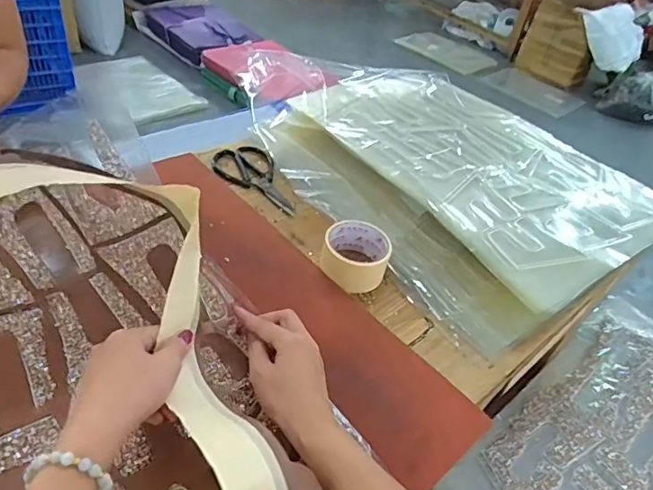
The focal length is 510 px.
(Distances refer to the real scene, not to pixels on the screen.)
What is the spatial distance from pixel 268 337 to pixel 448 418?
206 mm

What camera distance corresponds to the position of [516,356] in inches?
24.17

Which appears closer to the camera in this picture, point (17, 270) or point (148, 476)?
point (148, 476)

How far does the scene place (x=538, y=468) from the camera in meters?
0.65

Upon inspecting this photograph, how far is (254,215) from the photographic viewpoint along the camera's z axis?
0.73 metres

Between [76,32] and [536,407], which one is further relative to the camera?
[76,32]

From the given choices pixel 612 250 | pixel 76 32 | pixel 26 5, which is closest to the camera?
pixel 612 250

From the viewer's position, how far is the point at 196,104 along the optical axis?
7.130 feet

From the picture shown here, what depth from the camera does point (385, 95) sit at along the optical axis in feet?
3.08

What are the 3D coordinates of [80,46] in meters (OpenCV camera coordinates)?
(-1.147, -0.928, 2.408)

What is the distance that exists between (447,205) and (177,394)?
17.42 inches

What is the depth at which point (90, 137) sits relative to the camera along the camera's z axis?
57.6cm

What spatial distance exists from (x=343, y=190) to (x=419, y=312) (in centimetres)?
23.5

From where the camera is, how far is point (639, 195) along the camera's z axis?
0.81m

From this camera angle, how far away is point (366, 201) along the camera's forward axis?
758mm

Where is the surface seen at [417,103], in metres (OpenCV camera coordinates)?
(0.168, -0.261, 0.930)

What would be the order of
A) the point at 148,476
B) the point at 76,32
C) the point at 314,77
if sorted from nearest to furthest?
the point at 148,476
the point at 314,77
the point at 76,32

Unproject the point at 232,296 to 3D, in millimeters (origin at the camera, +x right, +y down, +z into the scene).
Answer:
(-100, 55, 547)

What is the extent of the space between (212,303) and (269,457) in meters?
0.21

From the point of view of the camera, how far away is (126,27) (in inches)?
99.87

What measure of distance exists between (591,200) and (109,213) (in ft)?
2.21

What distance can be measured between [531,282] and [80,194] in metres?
0.54

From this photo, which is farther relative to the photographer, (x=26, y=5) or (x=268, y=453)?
(x=26, y=5)
